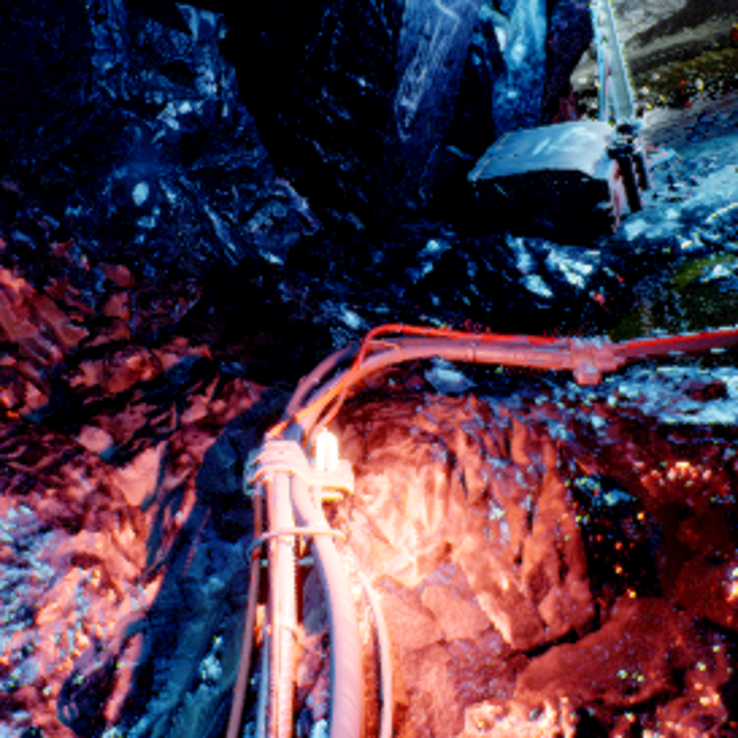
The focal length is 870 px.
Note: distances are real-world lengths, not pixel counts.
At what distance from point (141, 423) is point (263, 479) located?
0.85 meters

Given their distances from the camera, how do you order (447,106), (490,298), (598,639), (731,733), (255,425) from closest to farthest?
(731,733)
(598,639)
(255,425)
(490,298)
(447,106)

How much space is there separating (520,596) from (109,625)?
128 cm

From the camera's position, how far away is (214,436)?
12.0 feet

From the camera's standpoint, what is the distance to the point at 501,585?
9.96 ft

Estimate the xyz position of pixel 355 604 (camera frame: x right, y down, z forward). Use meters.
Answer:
(-0.05, 0.64, 2.72)

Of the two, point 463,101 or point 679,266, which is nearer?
point 679,266

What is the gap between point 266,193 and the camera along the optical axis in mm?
6389

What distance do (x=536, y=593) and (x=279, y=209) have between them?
13.6ft

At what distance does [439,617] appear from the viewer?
9.39ft

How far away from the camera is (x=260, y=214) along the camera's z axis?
635 centimetres

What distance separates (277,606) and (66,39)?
3256mm

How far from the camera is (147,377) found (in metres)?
4.14

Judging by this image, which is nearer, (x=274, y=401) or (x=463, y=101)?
(x=274, y=401)

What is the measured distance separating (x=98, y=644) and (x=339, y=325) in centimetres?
249

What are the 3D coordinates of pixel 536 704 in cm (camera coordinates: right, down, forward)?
(42, 83, 253)

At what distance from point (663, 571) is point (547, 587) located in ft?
1.65

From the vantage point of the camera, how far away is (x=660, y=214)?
7.06 meters

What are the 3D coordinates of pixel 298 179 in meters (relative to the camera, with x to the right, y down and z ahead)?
(-0.56, -1.52, 6.67)

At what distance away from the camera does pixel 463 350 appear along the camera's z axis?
176 inches

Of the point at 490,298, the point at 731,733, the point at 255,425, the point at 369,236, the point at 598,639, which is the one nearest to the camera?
the point at 731,733

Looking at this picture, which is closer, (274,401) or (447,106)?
(274,401)

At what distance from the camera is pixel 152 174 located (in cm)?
490
